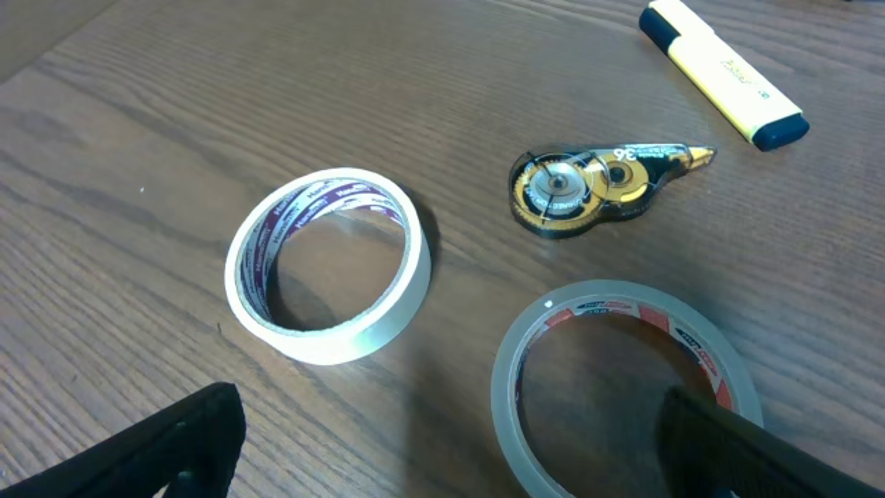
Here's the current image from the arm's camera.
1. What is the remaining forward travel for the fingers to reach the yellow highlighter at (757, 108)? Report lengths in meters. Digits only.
0.155
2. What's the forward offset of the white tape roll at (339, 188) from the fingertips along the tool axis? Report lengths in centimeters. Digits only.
14.6
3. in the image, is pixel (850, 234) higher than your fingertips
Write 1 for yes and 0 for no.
1
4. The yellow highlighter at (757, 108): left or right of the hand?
right
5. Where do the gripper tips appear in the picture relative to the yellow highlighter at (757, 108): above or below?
below
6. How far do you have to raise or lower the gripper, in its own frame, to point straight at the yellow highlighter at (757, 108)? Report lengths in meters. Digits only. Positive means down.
-0.038
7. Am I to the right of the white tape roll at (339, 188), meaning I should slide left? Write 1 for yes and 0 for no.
1
